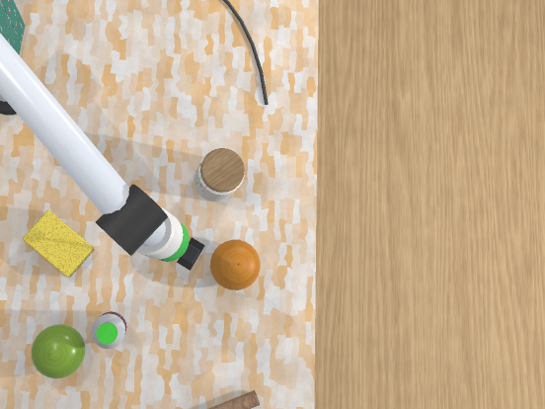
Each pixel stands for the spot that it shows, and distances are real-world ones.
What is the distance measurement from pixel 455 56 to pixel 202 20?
1105mm

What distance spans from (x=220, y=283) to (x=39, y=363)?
0.978 ft

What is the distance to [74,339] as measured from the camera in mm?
904

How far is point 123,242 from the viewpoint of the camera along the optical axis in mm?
616

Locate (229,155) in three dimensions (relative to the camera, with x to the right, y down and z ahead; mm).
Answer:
(-67, -76, 938)

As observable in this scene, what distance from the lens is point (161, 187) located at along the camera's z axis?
1.020m

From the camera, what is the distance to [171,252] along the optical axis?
2.429 ft

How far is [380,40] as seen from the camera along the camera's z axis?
6.169ft

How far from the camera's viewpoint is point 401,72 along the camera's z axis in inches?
74.05

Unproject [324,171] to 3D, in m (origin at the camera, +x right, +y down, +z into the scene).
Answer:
(0.150, -0.097, 1.791)

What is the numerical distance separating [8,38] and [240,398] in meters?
0.683

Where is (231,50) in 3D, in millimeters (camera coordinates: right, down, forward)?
(-74, -275, 1075)

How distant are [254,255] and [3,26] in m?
0.524

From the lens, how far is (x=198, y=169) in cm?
94.5

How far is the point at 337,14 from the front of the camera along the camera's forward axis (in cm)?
186.1

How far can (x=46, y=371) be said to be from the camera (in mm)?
887
